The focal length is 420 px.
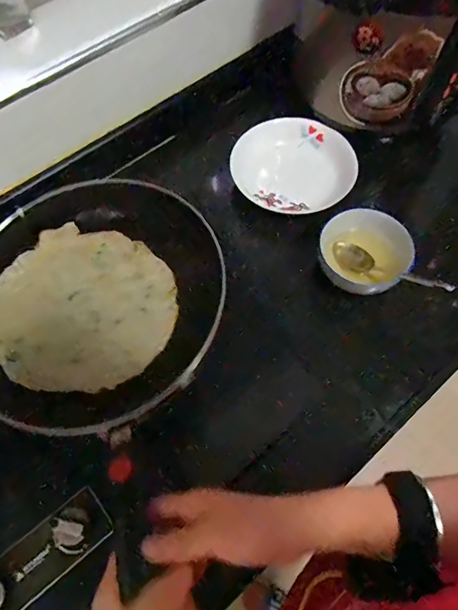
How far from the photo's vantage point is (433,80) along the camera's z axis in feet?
1.922

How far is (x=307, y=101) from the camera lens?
2.258 feet

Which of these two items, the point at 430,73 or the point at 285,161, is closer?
the point at 430,73

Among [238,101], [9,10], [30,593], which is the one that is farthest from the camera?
[238,101]

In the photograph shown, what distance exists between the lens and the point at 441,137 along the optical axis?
638mm

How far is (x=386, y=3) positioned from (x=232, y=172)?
0.288m

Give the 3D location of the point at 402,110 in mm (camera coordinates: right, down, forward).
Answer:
(257, -289, 625)

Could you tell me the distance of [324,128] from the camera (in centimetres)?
69.6

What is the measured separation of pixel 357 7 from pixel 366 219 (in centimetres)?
26.8

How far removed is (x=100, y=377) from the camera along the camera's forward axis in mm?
453

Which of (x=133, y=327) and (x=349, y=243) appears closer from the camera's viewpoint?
(x=133, y=327)

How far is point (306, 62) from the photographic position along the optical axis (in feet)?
2.106

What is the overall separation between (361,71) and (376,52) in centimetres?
2.8

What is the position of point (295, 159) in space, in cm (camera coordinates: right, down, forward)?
(11.0, -24.0, 69.8)

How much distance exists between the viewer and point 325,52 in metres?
0.612

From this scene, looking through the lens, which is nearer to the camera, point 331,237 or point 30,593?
point 30,593

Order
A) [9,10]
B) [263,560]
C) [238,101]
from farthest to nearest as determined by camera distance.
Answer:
[238,101] > [9,10] > [263,560]

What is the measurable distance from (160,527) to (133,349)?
201 millimetres

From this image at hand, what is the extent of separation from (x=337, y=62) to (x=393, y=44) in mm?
82

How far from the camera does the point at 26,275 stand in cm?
49.8

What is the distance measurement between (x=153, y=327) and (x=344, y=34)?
473 mm

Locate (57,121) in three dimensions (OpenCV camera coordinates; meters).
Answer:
(-0.310, -0.331, 0.762)

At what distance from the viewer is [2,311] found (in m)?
0.482
